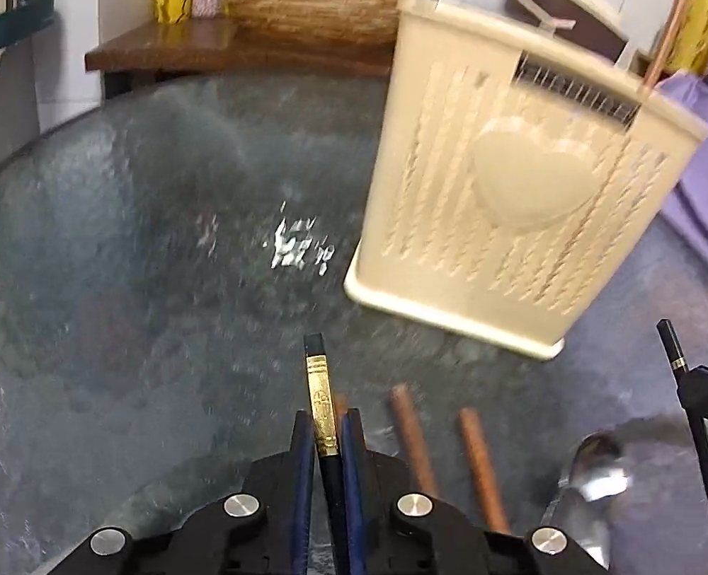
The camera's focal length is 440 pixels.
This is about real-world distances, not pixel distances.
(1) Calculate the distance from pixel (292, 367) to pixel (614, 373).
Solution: approximately 7.9 in
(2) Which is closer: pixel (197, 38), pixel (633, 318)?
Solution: pixel (633, 318)
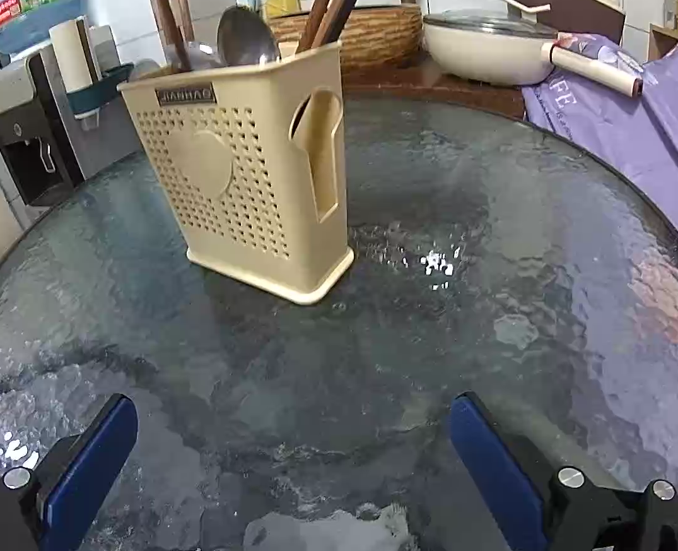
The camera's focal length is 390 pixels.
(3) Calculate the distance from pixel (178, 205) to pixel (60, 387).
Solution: approximately 6.4 in
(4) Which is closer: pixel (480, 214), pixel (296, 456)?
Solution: pixel (296, 456)
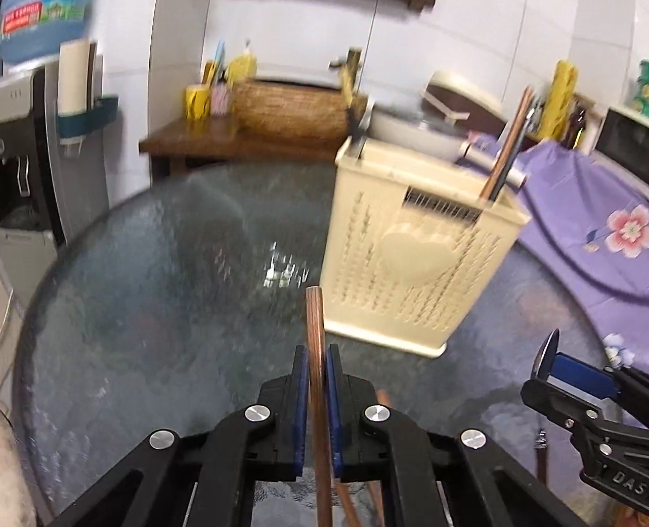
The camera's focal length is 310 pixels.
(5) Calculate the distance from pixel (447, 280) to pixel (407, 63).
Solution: approximately 41.6 in
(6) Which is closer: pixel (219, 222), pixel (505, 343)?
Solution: pixel (505, 343)
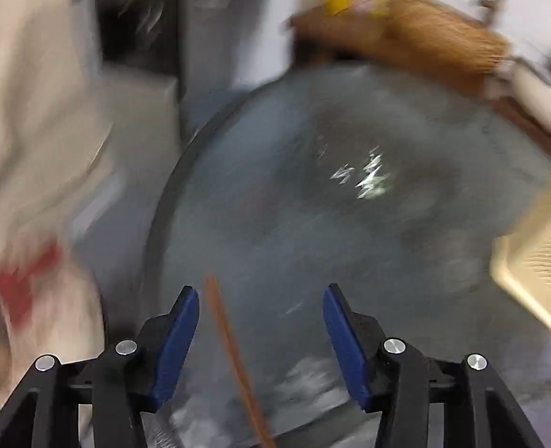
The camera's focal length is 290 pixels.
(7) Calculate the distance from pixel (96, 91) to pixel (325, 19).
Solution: approximately 27.6 in
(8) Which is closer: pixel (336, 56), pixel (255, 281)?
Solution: pixel (255, 281)
